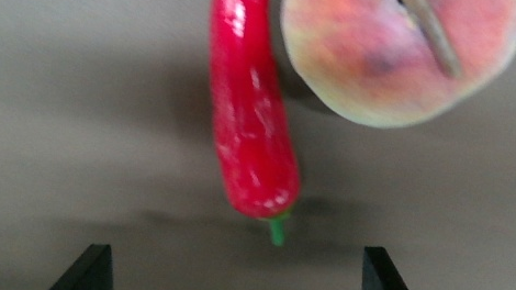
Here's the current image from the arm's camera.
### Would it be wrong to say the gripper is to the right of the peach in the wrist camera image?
yes

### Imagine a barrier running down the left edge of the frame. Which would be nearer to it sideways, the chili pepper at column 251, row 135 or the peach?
the chili pepper

